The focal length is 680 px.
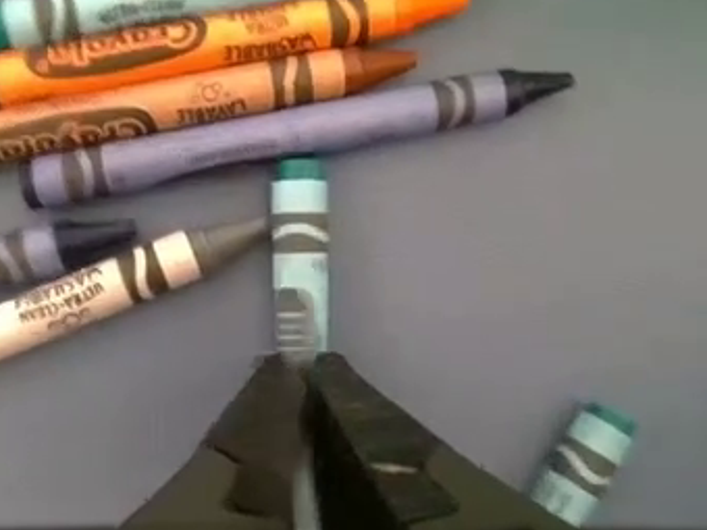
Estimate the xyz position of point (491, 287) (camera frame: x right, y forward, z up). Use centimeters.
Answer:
(2.3, 12.1, -0.4)

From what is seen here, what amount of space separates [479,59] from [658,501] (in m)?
0.083

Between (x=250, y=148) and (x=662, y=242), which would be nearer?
(x=250, y=148)

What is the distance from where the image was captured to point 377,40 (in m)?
0.116

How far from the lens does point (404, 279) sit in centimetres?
11.8

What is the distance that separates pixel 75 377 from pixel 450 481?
2.72 inches

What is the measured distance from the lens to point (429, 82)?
0.114m

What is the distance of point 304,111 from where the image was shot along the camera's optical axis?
0.357ft

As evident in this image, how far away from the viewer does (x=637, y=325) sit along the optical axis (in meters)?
0.126

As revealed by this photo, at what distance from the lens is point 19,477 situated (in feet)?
0.348

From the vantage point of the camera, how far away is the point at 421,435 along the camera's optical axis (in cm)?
7.6

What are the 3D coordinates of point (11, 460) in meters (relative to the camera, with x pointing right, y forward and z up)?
(-0.057, 0.106, -0.033)

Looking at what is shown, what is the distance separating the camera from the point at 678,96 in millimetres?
128

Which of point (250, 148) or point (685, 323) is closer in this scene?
point (250, 148)

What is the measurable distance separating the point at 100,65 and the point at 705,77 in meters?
0.103

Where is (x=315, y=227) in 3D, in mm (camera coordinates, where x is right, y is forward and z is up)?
(-7, 110, 6)

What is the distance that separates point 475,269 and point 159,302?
0.054 metres

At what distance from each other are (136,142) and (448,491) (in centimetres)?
7.1

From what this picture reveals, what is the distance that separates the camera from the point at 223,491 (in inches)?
2.41
